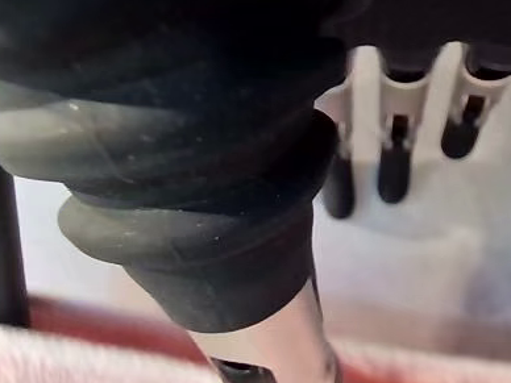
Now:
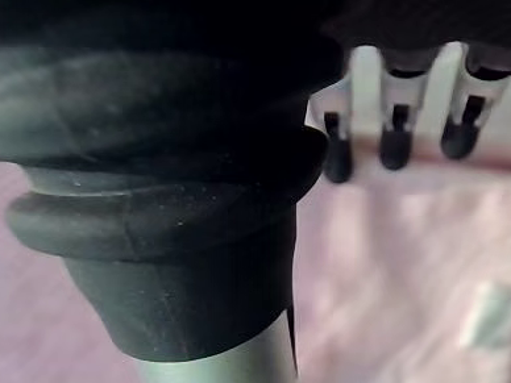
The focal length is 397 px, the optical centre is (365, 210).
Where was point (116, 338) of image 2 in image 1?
on the gripper
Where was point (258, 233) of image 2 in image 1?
on the gripper
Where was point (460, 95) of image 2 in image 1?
on the gripper
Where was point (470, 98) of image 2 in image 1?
on the gripper
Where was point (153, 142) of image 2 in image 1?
on the gripper
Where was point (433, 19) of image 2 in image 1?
on the gripper
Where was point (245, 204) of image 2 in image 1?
on the gripper
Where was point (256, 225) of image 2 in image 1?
on the gripper
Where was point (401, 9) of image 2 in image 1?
on the gripper
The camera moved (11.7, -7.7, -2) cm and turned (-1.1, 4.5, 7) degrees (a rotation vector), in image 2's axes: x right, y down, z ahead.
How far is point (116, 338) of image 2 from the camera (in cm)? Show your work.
Match in image 1: it moves with the camera, so can't triangulate
Depth ≈ 7.1 cm
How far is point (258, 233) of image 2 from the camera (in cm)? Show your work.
Match in image 1: it moves with the camera, so can't triangulate
Depth ≈ 6.7 cm
